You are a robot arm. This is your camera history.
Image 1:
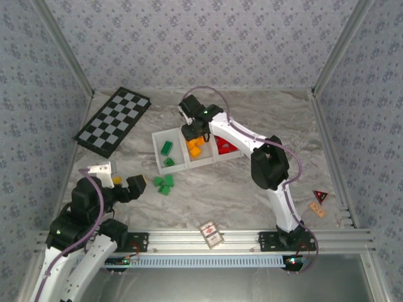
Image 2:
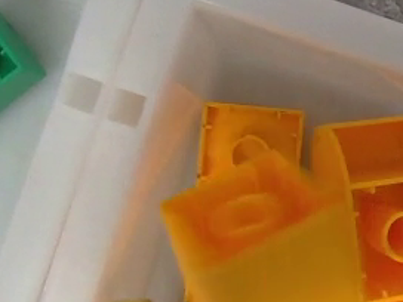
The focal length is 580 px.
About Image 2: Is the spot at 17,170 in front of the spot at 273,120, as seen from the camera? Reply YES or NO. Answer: NO.
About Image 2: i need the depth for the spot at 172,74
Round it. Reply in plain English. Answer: The spot at 172,74 sits about 12 centimetres away.
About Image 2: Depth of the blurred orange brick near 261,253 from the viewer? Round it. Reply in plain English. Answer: Estimated at 12 centimetres.
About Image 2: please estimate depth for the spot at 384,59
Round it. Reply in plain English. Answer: 12 centimetres, roughly.
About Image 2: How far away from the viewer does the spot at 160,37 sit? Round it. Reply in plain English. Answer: Close to 12 centimetres.
